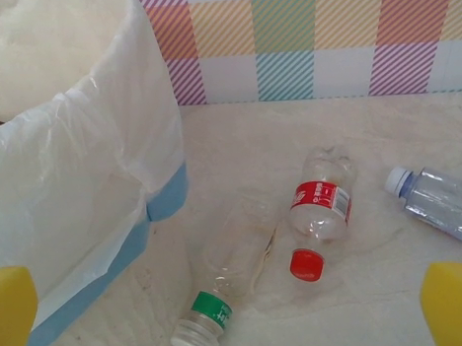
Q1. How wide must the gripper open to fit around the red cap near (307, 262)?
A1. It measures about 1.2 in.

